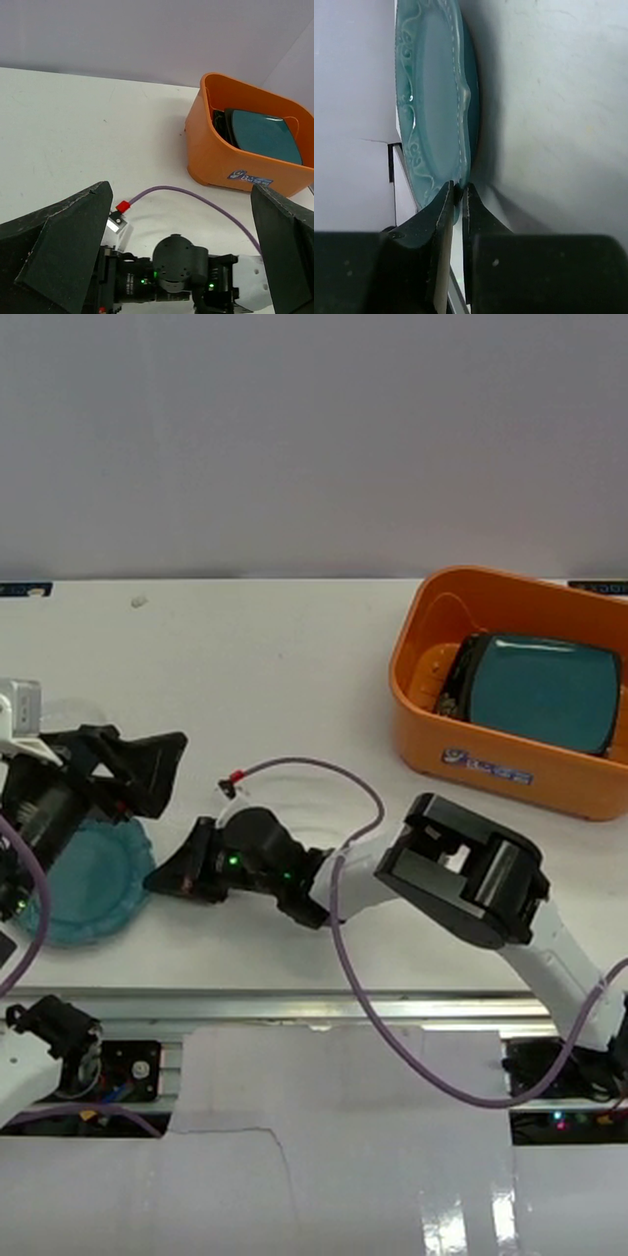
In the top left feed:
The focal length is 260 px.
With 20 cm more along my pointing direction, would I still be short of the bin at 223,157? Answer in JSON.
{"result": true}
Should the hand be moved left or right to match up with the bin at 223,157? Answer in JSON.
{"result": "right"}
